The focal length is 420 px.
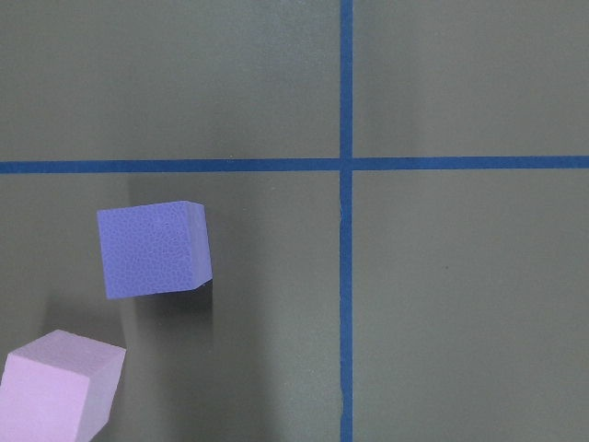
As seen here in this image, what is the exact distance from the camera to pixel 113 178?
0.346 metres

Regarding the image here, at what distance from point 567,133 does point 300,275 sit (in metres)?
0.241

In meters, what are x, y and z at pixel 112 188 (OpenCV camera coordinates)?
(-0.149, -0.025, 0.347)

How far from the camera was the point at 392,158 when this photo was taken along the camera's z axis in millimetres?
340

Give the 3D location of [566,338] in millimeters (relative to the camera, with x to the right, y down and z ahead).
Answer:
(219, 96, 341)

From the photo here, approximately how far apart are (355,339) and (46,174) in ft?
0.940

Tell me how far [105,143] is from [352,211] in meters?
0.209

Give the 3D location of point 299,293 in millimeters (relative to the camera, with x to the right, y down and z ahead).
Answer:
(4, 60, 345)

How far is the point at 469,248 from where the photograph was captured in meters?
0.341

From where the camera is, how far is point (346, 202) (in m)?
0.342

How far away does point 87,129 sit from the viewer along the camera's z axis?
346 mm

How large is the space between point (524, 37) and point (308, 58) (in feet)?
0.562

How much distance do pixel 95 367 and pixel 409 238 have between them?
25.4 centimetres

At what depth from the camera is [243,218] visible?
1.131ft

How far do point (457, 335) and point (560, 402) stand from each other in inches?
3.92

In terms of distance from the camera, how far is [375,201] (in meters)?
0.342

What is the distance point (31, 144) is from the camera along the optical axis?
1.139ft

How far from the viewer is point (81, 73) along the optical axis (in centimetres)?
34.5
